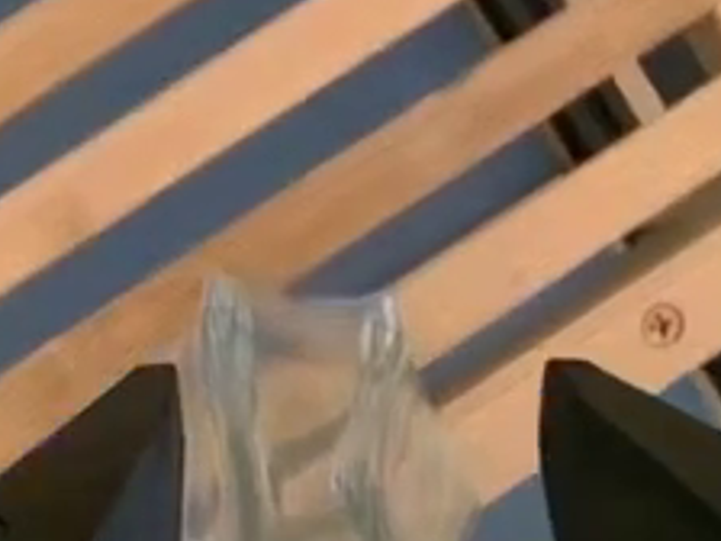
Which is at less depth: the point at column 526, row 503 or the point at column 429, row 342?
The point at column 429, row 342
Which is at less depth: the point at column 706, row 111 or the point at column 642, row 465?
The point at column 642, row 465
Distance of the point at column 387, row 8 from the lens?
196 mm
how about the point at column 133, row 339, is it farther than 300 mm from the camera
Nope
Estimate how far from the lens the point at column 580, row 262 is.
204 mm
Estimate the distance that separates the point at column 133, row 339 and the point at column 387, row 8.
78 mm
